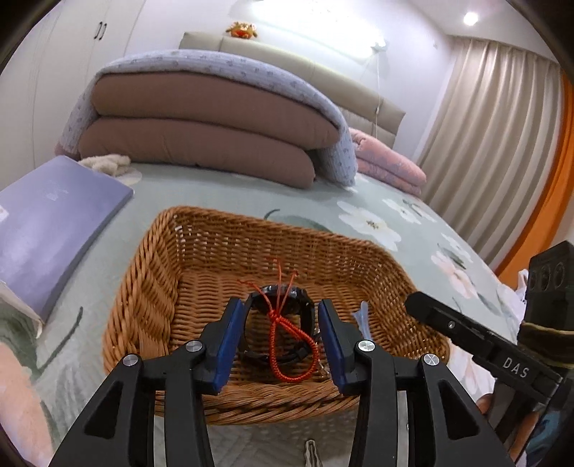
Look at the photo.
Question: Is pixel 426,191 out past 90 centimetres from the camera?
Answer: yes

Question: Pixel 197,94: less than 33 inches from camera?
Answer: yes

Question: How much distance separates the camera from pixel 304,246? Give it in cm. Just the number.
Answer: 25.3

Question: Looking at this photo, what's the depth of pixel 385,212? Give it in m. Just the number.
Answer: 0.678

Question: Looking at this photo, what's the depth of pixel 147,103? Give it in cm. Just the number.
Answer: 33.0

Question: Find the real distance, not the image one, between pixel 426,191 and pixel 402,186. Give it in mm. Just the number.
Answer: 820

